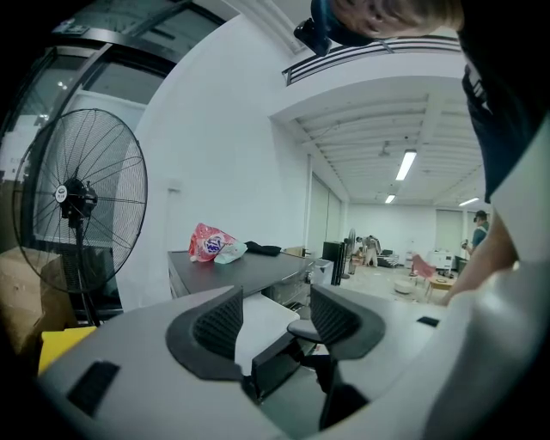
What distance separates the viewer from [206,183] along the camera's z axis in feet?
3.068

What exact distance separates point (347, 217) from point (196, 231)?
5256 millimetres

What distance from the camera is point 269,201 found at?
1.516m

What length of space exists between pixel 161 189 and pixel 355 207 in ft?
18.276

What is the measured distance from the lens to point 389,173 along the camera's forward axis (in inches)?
100.16

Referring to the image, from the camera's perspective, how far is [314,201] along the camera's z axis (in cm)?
285.6

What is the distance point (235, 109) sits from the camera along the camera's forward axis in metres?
1.041

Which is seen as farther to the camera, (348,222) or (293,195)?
(348,222)

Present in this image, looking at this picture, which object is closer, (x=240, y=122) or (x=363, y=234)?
(x=240, y=122)

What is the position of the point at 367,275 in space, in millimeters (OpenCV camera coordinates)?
(2573, 1549, 3072)

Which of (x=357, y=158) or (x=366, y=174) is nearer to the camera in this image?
(x=357, y=158)

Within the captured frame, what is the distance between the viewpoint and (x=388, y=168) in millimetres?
2374

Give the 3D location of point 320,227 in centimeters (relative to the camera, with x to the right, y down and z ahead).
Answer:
(116.4, 16.9, 328.3)

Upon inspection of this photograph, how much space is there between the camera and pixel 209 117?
33.86 inches

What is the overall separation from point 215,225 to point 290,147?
1571 mm

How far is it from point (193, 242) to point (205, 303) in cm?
55.1

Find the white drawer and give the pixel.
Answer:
(262, 319)

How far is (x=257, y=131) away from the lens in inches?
50.79
